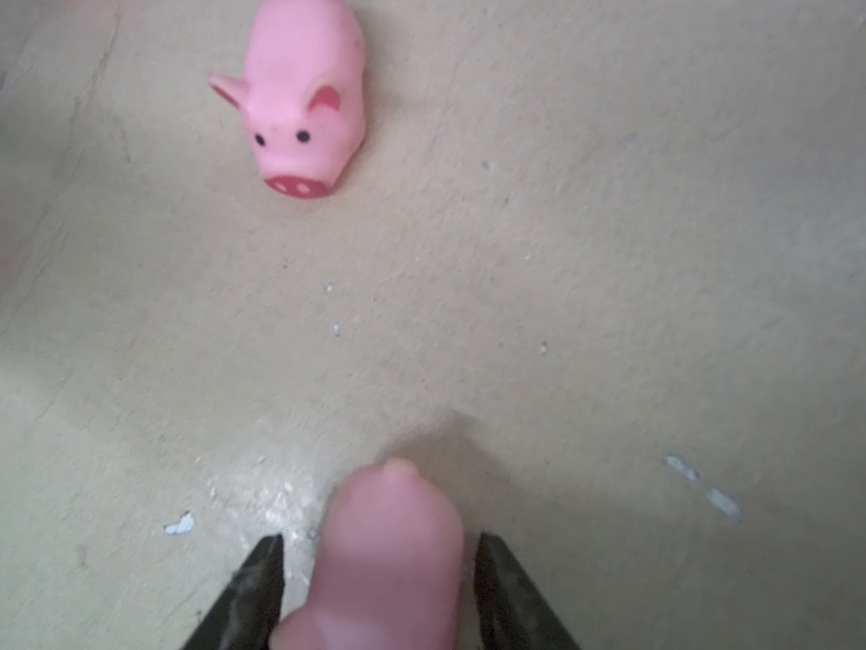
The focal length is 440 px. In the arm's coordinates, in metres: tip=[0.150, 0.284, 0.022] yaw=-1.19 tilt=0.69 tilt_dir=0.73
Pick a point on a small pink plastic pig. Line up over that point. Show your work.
Small pink plastic pig: at (392, 581)
Going straight down, the gripper lands at: (375, 568)
Offset right in the image ≈ 0.007 m
Offset up in the image ≈ 0.002 m
Image right, in the arm's axes = (cos(yaw), sin(yaw)) = (cos(-1.19), sin(-1.19)) = (0.372, -0.928)
Image up, in the arm's axes = (-sin(yaw), cos(yaw)) = (0.928, 0.372)
Move = offset right × image right + offset up × image up = 0.007 × (0.372, -0.928) + 0.002 × (0.928, 0.372) = (0.004, -0.006) m
Target = tip + move = (0.150, 0.284) + (0.004, -0.006) = (0.154, 0.278) m
Distance to move = √(0.004² + (-0.006)²) = 0.007 m
Lined up before the move (within 0.02 m)? 0.007 < 0.02, so yes
